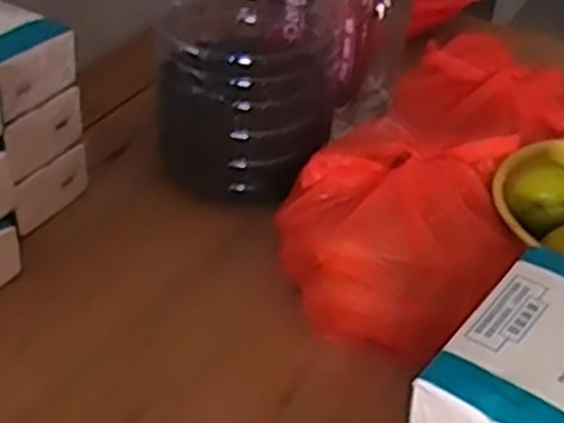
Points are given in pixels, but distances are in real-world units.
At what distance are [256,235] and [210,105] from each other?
119 mm

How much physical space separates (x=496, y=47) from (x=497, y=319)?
42.7 cm

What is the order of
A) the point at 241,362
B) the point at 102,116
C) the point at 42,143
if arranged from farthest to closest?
the point at 102,116 > the point at 42,143 > the point at 241,362

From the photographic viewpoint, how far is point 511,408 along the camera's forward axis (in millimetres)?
446

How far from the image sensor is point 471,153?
0.65 metres

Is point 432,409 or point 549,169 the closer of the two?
point 432,409

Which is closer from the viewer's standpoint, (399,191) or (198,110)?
(399,191)

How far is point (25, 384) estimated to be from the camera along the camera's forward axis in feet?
1.87

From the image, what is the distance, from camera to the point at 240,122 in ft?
2.35

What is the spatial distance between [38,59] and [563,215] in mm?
417

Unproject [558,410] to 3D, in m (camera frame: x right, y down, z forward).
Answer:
(0.144, 0.104, 0.448)

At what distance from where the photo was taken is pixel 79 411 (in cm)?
55.7

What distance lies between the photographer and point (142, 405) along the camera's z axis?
1.855 feet

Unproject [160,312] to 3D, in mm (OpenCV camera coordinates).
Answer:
(-93, 77, 620)

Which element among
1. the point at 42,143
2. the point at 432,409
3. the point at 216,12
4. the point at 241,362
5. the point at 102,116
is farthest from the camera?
the point at 102,116

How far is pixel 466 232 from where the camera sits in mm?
605

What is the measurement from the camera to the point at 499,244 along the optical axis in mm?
613

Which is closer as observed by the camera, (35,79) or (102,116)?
(35,79)

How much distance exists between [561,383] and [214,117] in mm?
371

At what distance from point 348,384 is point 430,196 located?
0.485 ft

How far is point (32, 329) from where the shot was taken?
0.60m

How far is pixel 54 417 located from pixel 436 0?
693 millimetres

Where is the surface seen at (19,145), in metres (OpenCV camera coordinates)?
(-0.213, -0.054, 0.650)
